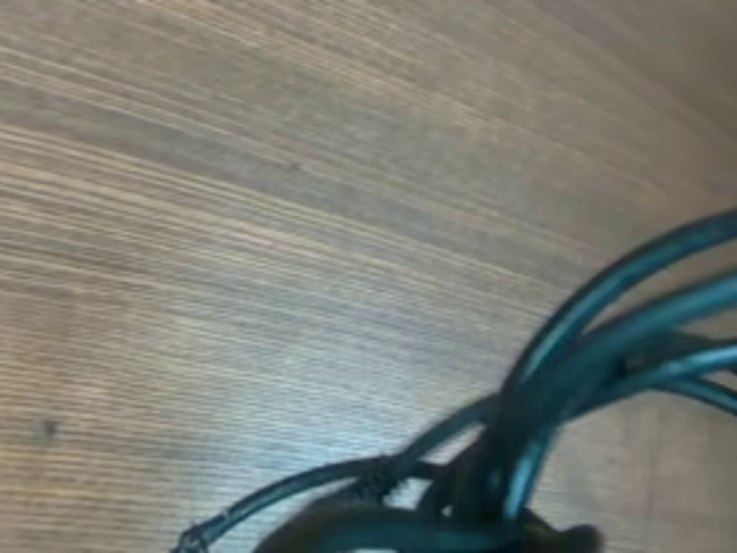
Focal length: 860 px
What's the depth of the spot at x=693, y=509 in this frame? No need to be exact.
It's roughly 461 mm from the lens.

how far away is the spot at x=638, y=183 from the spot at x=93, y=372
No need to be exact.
Around 305 mm, point to point.

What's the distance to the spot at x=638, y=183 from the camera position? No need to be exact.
460 mm from the camera.

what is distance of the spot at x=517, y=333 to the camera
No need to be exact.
Looks like 395 mm.

